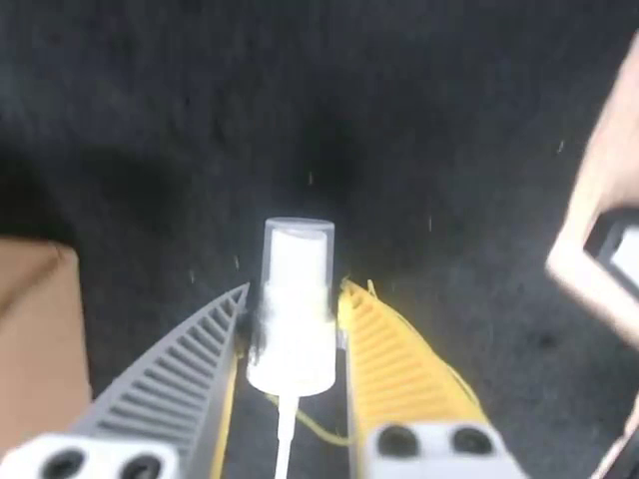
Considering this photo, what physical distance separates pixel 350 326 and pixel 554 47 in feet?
0.309

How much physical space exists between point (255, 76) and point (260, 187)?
0.105 feet

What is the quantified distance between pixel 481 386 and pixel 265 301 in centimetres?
8.6

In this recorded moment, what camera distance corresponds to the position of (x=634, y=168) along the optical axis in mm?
133

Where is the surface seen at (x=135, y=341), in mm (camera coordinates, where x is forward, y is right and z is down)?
(159, -65, 36)

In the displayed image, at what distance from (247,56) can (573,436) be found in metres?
0.168

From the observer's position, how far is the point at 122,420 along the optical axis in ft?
0.268

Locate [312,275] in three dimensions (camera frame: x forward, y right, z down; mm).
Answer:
(116, -2, 9)

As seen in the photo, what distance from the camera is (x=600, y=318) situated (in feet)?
0.483

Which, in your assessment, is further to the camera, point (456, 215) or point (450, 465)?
point (456, 215)

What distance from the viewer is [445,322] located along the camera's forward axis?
0.491ft

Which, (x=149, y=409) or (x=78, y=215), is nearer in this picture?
(x=149, y=409)

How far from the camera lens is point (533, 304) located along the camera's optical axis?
14.7 cm

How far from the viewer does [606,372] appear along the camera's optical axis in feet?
0.502

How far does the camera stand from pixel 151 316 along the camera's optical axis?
0.510 ft

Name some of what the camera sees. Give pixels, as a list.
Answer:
- cardboard box [35,340]

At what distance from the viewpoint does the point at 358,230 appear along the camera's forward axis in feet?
0.462

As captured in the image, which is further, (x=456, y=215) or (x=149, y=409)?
(x=456, y=215)
